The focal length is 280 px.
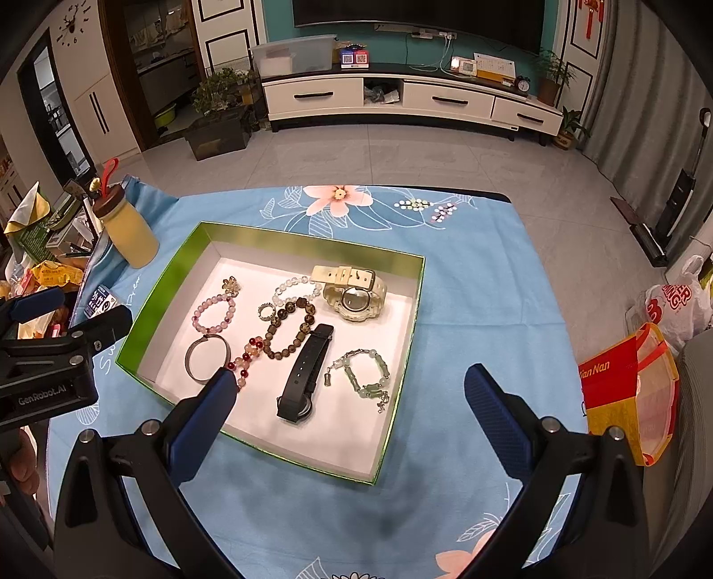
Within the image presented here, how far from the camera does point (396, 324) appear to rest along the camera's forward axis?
294 mm

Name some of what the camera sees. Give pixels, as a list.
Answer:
- green tray (403, 356)

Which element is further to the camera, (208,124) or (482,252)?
(208,124)

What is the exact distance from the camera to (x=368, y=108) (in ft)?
4.616

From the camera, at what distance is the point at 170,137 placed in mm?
1821

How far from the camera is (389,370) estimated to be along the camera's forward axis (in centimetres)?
26.6

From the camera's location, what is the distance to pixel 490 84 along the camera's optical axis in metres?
1.195

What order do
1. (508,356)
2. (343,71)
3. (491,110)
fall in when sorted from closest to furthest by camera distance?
(508,356), (343,71), (491,110)

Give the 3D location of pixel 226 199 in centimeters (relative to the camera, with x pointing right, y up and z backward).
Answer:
(-22.2, 15.9, -43.0)

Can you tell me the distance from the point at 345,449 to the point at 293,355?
0.111 metres

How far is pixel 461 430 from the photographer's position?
229 millimetres

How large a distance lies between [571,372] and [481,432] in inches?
5.82

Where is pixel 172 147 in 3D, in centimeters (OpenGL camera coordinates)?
(-149.5, 118.2, -168.0)

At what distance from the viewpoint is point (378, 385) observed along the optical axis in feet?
0.828

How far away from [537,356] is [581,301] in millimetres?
864

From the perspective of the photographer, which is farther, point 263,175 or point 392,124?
point 392,124

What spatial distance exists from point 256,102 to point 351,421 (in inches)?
76.47

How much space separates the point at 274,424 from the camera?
238 millimetres
